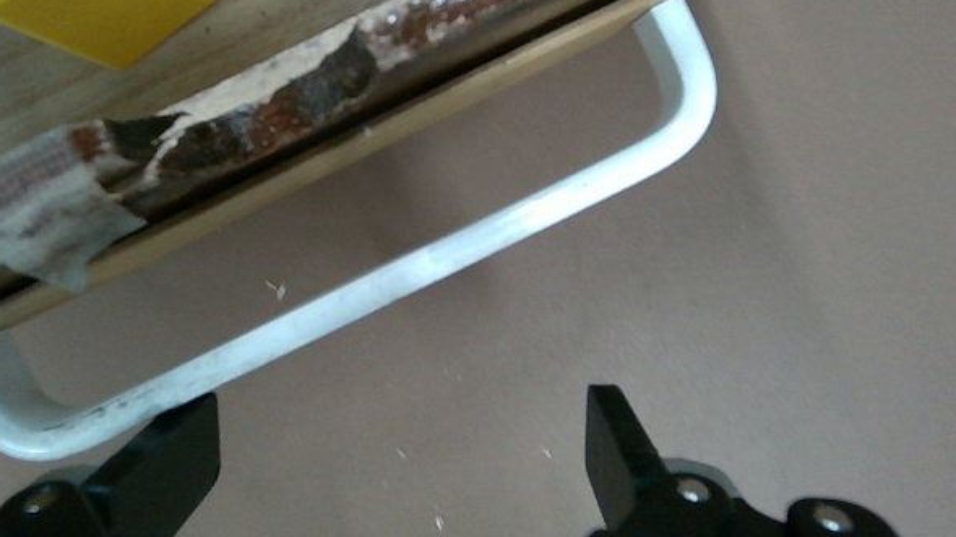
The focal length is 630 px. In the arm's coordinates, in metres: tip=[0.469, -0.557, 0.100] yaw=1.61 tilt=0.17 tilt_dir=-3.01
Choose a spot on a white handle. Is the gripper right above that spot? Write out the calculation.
White handle: pixel (2, 399)
Spot straight below the gripper: (422, 344)
Gap right in the image ≈ -0.083 m
Gap up in the image ≈ 0.014 m (as if seen from straight overhead; perspective puts the point's pixel below the landing spot)
Image right, in the arm's axes = (cos(yaw), sin(yaw)) = (cos(1.61), sin(1.61)) = (-0.039, 0.999)
Image up, in the arm's axes = (-sin(yaw), cos(yaw)) = (-0.999, -0.039)
Move = gap right · image right + gap up · image up = -0.083 · (-0.039, 0.999) + 0.014 · (-0.999, -0.039) = (-0.011, -0.083) m
New position = tip + move = (0.469, -0.557) + (-0.011, -0.083) = (0.458, -0.640) m
Length of the move = √((-0.011)² + (-0.083)²) = 0.084 m
Lined up (within 0.02 m)? 0.084 ≥ 0.02, so no
